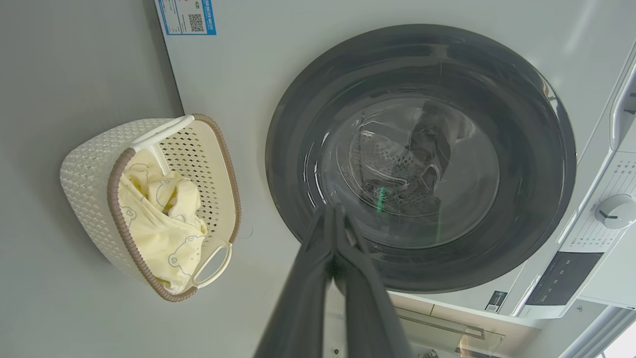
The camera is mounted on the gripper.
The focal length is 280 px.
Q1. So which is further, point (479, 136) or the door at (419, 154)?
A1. The door at (419, 154)

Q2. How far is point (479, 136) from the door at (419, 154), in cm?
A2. 9.9 cm

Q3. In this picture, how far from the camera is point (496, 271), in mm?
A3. 473 mm

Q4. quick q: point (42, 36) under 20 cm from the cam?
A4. No

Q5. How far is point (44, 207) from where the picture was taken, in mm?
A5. 393 mm

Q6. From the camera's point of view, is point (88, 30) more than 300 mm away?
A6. Yes

